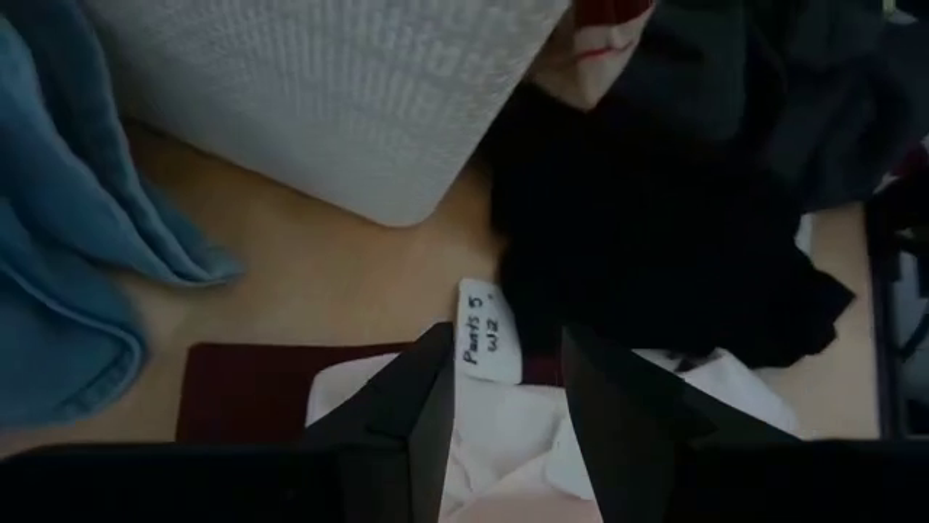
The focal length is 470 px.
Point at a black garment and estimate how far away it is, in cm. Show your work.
Pixel: (653, 256)
Edges: (657, 348), (672, 135)
Size in the image = sqrt((672 - 657)^2 + (348 - 135)^2) = 214 px
True size ≈ 10.2 cm
Distance from the camera = focal length * true size / size in the image = 470 * 10.2 / 214 = 22.4 cm
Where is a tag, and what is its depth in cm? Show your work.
Pixel: (488, 353)
Edges: (489, 284), (489, 379)
Size in the image = 379 - 284 = 95 px
True size ≈ 4.7 cm
Distance from the camera = focal length * true size / size in the image = 470 * 4.7 / 95 = 23.3 cm
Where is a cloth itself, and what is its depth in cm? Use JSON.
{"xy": [84, 215], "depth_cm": 16.0}
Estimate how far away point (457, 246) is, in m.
0.24
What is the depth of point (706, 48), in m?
0.21
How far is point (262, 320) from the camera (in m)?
0.21
